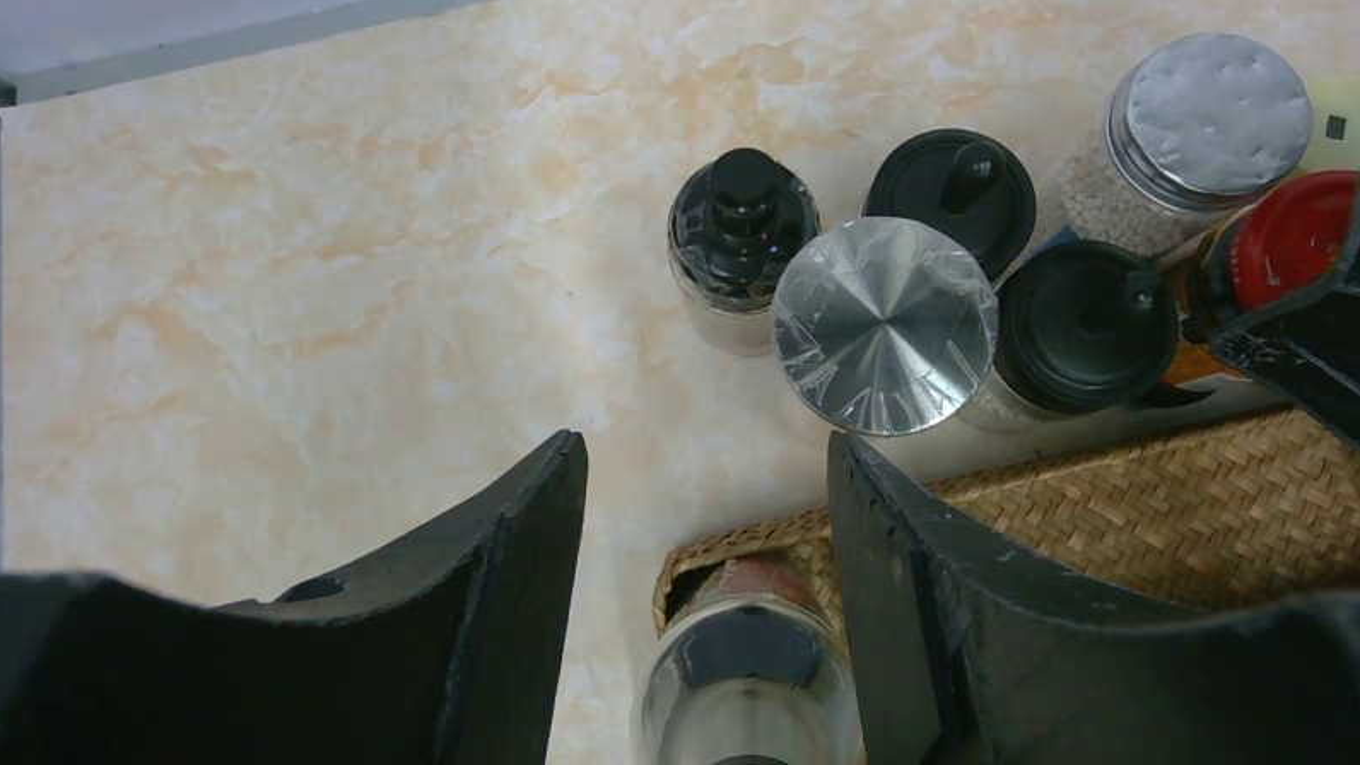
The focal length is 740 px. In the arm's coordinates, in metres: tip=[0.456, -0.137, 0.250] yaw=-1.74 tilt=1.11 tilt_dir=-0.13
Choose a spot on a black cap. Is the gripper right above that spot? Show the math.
Black cap: pixel (950, 183)
Spot straight below the gripper: (738, 502)
Gap right in the image ≈ 0.078 m
Gap up in the image ≈ 0.102 m
Image right, in the arm's axes = (cos(yaw), sin(yaw)) = (cos(-1.74), sin(-1.74)) = (-0.168, -0.986)
Image up, in the arm's axes = (-sin(yaw), cos(yaw)) = (0.986, -0.168)
Move = gap right × image right + gap up × image up = 0.078 × (-0.168, -0.986) + 0.102 × (0.986, -0.168) = (0.087, -0.094) m
Goal = tip + move = (0.456, -0.137) + (0.087, -0.094) = (0.543, -0.231) m
Length of the move = √(0.087² + (-0.094)²) = 0.128 m
Lined up (within 0.02 m)? 0.128 ≥ 0.02, so no
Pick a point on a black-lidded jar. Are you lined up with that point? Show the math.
Black-lidded jar: pixel (744, 210)
Spot straight below the gripper: (738, 502)
Gap right in the image ≈ 0.007 m
Gap up in the image ≈ 0.092 m
Image right, in the arm's axes = (cos(yaw), sin(yaw)) = (cos(-1.74), sin(-1.74)) = (-0.168, -0.986)
Image up, in the arm's axes = (-sin(yaw), cos(yaw)) = (0.986, -0.168)
Move = gap right × image right + gap up × image up = 0.007 × (-0.168, -0.986) + 0.092 × (0.986, -0.168) = (0.090, -0.022) m
Goal = tip + move = (0.456, -0.137) + (0.090, -0.022) = (0.546, -0.159) m
Length of the move = √(0.090² + (-0.022)²) = 0.093 m
Lined up (within 0.02 m)? 0.093 ≥ 0.02, so no
